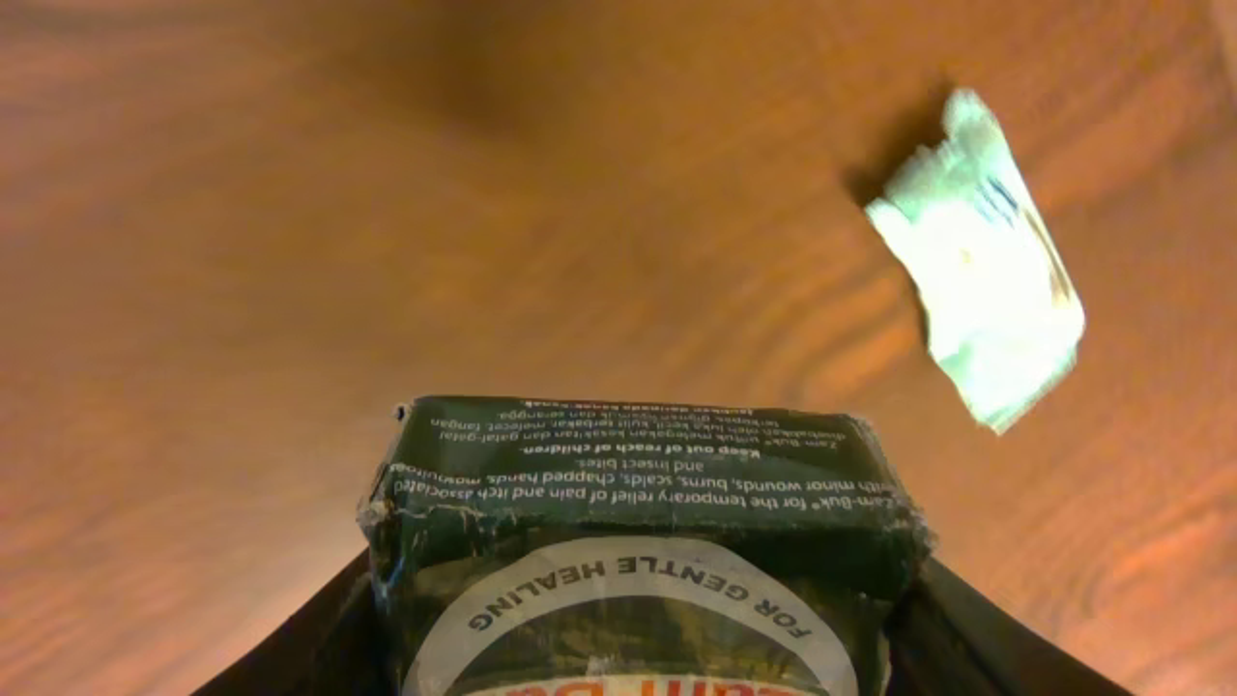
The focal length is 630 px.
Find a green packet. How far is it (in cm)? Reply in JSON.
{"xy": [632, 550], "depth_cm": 6.2}
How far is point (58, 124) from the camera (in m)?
0.21
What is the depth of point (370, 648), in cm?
6.3
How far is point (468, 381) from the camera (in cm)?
24.5
